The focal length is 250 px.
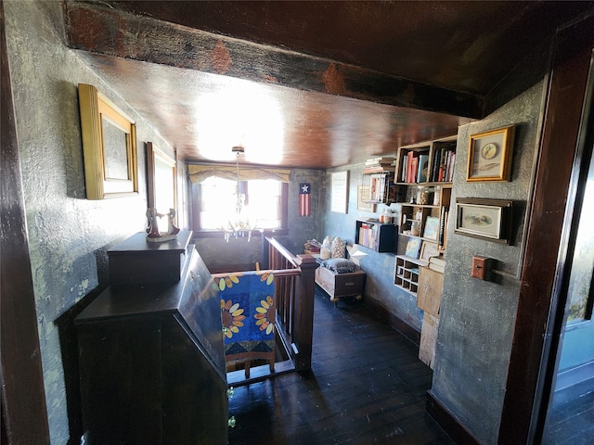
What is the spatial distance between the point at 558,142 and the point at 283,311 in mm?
2504

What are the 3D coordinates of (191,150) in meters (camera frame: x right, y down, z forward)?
(-1.30, -0.89, 3.03)

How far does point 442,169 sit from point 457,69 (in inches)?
44.1

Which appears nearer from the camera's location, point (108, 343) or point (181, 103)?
point (108, 343)

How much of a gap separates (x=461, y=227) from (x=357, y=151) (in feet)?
5.12

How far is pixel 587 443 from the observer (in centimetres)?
162

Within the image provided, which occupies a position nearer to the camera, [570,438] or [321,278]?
[570,438]

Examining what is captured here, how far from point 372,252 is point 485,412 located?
85.9 inches

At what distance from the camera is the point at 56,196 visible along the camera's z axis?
0.72m

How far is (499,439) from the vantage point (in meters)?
1.32

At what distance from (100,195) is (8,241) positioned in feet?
1.28

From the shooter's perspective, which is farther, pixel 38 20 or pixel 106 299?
pixel 106 299

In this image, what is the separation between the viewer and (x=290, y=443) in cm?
155

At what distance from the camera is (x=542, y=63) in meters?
1.12

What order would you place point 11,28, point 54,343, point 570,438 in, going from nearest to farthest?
point 11,28 < point 54,343 < point 570,438

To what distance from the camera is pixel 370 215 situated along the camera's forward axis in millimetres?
3516

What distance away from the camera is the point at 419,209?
2723 millimetres

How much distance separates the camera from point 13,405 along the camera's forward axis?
0.55 m

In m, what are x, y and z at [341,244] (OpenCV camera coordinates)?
(0.72, 0.36, 4.03)

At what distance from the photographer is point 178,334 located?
0.88m

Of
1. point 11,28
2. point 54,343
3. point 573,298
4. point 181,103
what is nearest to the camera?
point 11,28

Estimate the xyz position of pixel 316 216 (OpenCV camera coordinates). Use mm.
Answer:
(393, -125, 5078)

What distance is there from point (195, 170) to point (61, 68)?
363 centimetres
